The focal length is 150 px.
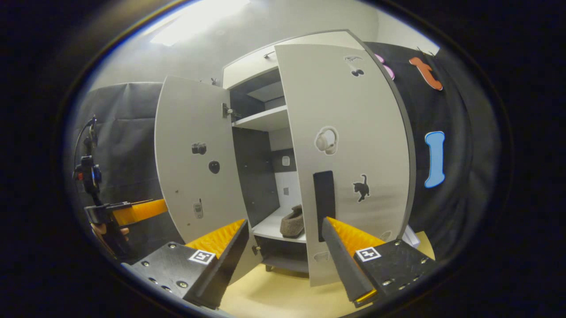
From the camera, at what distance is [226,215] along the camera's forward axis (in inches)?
15.20

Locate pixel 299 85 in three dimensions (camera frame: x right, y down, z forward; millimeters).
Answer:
(32, -174, 245)

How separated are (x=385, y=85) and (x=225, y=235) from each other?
1.254ft

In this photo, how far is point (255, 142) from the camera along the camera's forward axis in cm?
59.4

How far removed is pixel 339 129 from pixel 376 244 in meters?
0.21

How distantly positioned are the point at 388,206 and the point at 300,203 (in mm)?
497

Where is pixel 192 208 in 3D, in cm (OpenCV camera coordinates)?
(-23.4, 13.6, 29.6)

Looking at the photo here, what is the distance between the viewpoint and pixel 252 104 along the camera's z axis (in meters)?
0.58

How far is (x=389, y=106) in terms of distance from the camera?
0.679 ft

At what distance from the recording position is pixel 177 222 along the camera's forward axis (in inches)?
9.67

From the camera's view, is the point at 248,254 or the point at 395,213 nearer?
the point at 395,213

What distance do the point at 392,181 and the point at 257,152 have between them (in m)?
0.51

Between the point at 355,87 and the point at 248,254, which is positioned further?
the point at 248,254

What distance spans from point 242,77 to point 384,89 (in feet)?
1.46

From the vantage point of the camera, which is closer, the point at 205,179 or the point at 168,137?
the point at 168,137

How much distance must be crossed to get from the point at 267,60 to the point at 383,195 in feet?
1.82

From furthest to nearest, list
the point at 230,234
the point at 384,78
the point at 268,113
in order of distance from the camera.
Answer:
the point at 268,113, the point at 384,78, the point at 230,234

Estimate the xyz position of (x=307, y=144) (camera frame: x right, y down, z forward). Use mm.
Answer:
(43, -36, 253)

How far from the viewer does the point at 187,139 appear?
30.7cm

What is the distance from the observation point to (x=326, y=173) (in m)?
0.25

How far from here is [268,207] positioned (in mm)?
622

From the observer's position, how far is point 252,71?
0.40 m

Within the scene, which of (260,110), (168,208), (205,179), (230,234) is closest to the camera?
(230,234)
